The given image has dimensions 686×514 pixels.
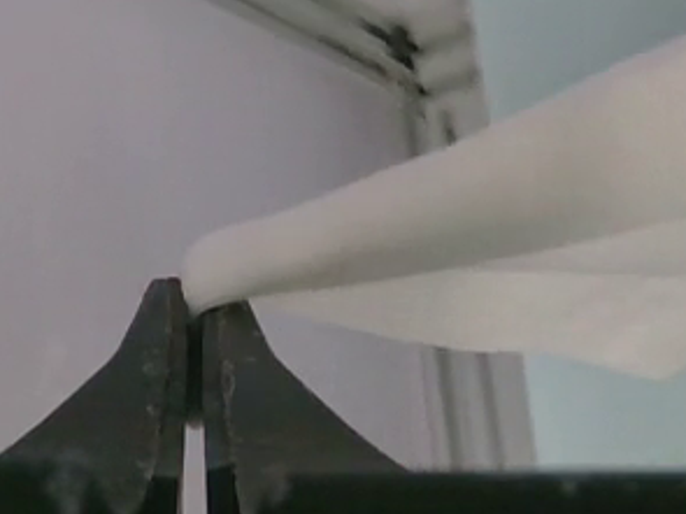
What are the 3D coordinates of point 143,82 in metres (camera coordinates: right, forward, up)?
(-0.090, 0.392, 0.078)

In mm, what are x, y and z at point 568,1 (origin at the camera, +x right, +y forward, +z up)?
(126, 524, 146)

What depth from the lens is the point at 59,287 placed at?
33.3 centimetres

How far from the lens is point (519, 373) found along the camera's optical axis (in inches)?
20.85

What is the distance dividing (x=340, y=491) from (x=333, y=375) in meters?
0.448

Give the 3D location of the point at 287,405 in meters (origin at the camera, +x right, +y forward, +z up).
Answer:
(-0.006, 0.091, -0.015)

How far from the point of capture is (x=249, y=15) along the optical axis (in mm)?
466

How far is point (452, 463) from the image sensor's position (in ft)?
1.794

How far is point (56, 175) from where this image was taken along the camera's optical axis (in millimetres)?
341

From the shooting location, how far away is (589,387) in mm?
498

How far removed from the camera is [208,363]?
0.104 m

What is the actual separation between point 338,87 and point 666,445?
0.257 meters

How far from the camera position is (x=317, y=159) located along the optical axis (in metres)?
0.502

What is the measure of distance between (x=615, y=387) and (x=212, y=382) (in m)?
0.425

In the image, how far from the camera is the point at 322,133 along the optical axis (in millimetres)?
511

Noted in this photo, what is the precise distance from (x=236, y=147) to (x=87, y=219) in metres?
0.111

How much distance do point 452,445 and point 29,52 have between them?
0.338 metres
